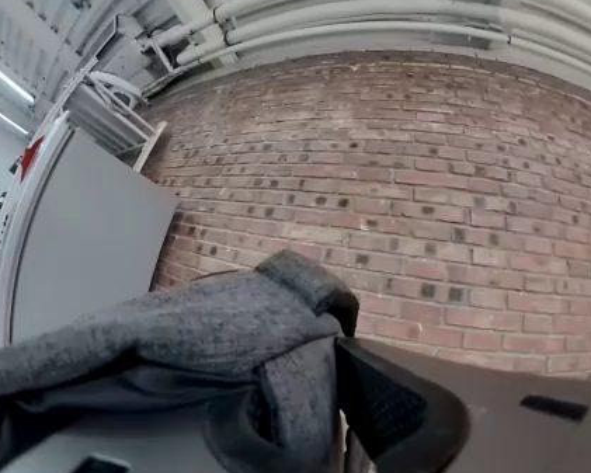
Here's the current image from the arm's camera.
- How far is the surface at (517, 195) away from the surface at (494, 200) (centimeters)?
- approx. 9 centimeters
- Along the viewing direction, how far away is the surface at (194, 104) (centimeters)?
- approx. 131 centimeters
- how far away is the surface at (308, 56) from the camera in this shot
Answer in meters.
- approx. 1.05 meters
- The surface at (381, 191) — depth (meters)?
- approx. 0.64 meters
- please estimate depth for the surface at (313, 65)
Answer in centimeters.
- approx. 99 centimeters
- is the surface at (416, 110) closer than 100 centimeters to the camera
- yes
